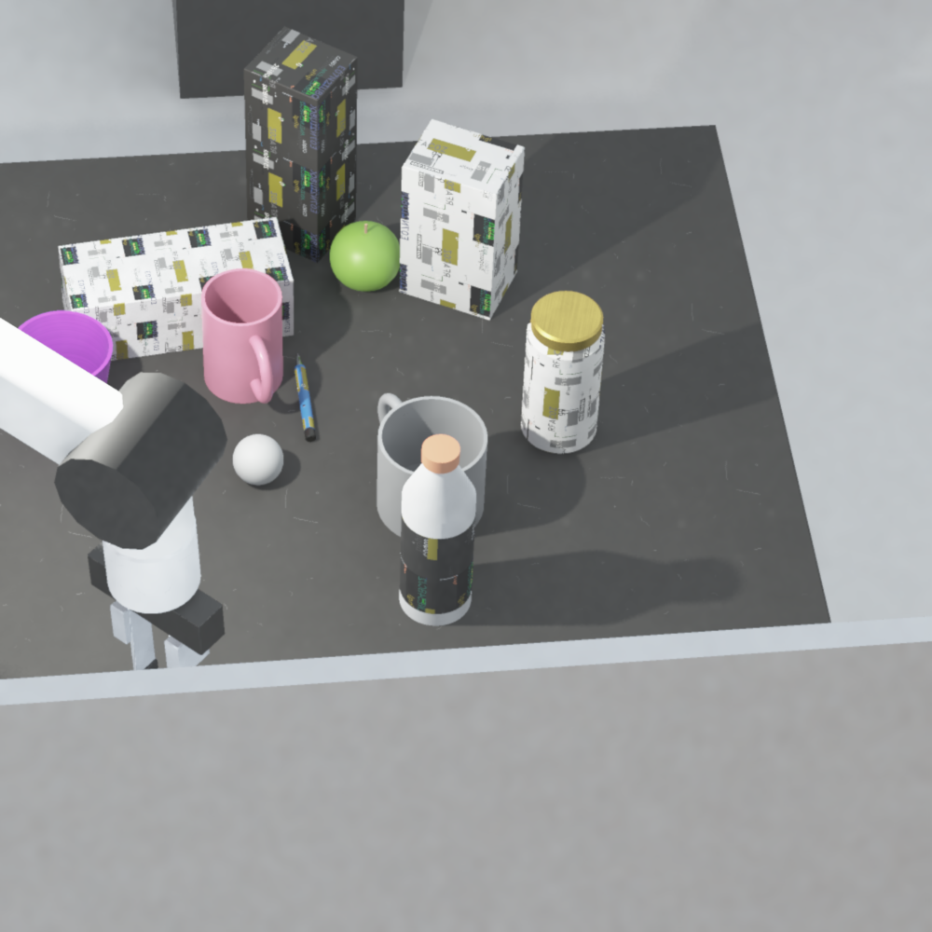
If you stretched a string from the ball located at x=257, y=459 straight to the box located at x=302, y=140, how long would it be?
=> Approx. 0.30 m
How much distance separates the camera from the pen located at x=305, y=401?
=> Approx. 2.93 m
the camera and the ball located at x=257, y=459 more than 6 m apart?
=> No
Checking: how far is the spot at x=399, y=471 from the spot at x=228, y=580?
=> Approx. 0.17 m
